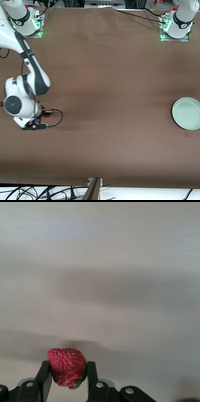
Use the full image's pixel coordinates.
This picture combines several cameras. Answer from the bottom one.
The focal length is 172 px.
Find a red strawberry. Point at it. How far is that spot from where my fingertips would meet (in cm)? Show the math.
Where the fingertips would meet: at (70, 371), depth ~ 16.4 cm
Red strawberry: at (66, 367), depth ~ 14.1 cm
Ahead = object depth - fingertip depth = 14.1 - 16.4 = -2.3 cm
Right of the fingertips ~ -0.1 cm
Down from the fingertips ~ -1.2 cm
Total distance = sqrt(ahead**2 + right**2 + down**2) = sqrt((-2.3)**2 + (-0.1)**2 + (-1.2)**2) = 2.6 cm
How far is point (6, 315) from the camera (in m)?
0.170
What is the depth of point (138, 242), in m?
0.144
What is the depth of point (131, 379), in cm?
18.7
